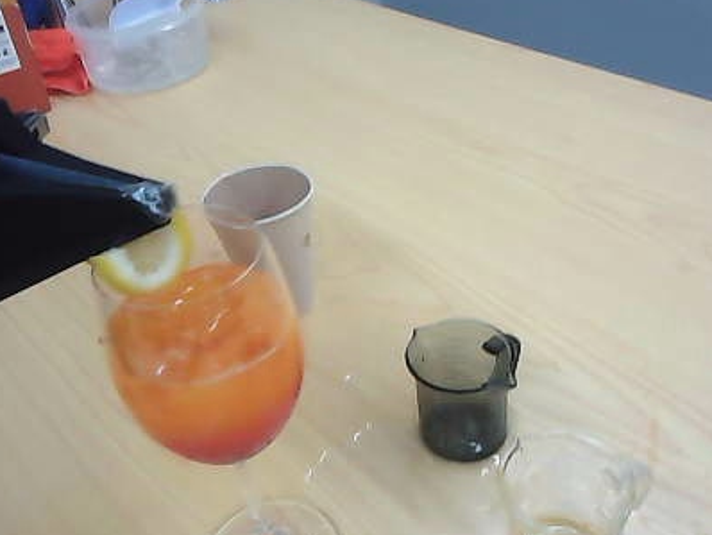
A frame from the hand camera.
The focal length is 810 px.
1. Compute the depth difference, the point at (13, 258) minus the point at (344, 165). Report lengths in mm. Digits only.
-440
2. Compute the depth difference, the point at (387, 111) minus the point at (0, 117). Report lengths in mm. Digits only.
501
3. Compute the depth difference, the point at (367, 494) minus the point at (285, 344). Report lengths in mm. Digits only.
132
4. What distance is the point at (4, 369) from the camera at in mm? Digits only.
565
